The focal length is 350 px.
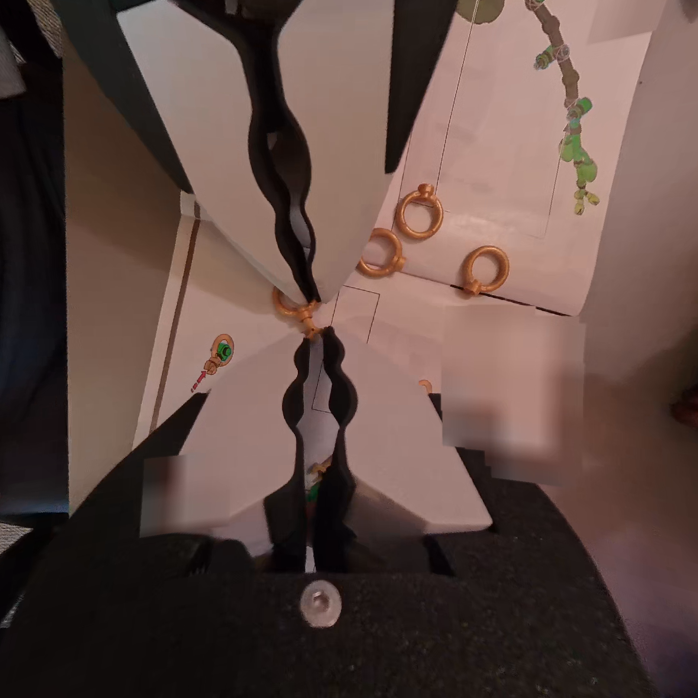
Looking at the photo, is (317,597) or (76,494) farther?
(76,494)

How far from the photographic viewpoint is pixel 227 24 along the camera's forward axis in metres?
0.09

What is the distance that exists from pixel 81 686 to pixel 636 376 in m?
0.21

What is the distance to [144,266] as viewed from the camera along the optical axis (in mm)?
136

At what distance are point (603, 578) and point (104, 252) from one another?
0.27 meters

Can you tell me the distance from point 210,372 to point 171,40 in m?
0.10

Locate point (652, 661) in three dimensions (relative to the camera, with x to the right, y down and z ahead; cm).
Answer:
(14.8, 15.5, 17.8)

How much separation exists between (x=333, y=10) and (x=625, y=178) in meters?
0.15

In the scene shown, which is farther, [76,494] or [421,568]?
[76,494]

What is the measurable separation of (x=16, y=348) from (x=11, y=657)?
246 mm

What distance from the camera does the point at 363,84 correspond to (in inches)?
3.45

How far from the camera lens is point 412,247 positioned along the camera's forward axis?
15.3 cm

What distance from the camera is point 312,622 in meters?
0.05

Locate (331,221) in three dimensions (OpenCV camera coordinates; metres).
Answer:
(-0.007, -0.039, 0.111)

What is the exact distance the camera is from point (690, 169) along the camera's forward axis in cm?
17.4

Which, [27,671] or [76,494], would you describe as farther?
[76,494]

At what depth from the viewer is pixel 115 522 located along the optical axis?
0.06 meters

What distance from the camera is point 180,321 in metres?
0.14

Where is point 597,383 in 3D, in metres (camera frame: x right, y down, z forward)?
(0.113, 0.017, 0.170)

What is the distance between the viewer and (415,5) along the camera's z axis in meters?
0.08

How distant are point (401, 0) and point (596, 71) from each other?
0.450ft
